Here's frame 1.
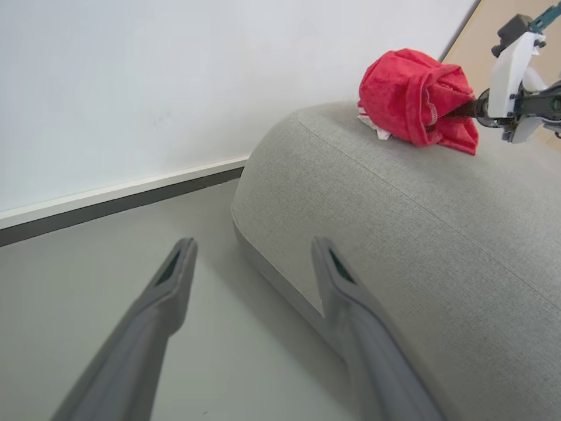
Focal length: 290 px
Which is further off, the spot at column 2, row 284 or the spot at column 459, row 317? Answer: spot at column 2, row 284
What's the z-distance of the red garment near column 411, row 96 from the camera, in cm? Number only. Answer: 37.0
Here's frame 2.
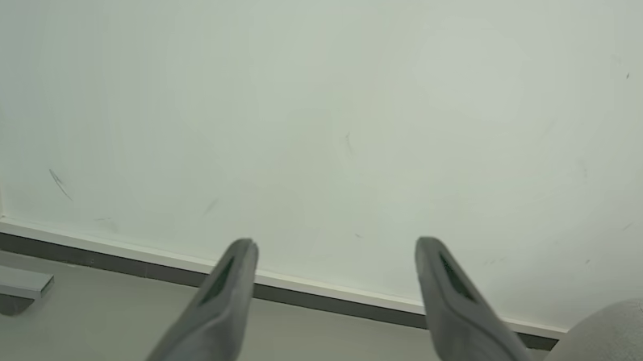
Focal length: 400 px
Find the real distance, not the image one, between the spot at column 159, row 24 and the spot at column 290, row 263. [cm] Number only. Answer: 46.8
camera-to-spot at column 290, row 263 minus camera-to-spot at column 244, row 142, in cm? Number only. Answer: 10.5
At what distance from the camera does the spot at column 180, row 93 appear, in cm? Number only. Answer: 63.5
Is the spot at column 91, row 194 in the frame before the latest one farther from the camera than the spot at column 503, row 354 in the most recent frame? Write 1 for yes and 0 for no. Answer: 1
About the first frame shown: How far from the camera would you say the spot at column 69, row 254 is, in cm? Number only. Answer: 47.6
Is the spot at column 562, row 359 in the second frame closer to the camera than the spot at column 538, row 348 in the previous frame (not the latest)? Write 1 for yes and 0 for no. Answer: 0
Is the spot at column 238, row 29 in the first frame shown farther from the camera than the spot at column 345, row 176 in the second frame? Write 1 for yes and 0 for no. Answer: 0
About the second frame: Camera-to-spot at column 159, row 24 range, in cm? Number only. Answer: 59.6
